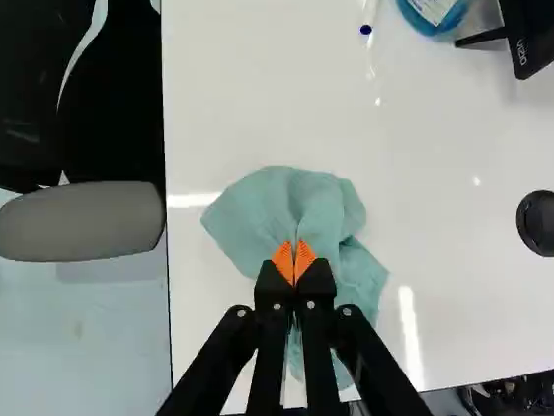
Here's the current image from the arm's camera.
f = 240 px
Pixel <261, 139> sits 322 millimetres from the camera.
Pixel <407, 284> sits 287 millimetres from the camera.
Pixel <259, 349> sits 105 millimetres from the camera.
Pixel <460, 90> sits 317 millimetres from the camera.
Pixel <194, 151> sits 326 millimetres from the camera.
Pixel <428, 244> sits 292 millimetres from the camera.
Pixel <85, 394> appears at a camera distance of 1050 millimetres.
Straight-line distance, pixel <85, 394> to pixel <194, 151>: 1361 millimetres.
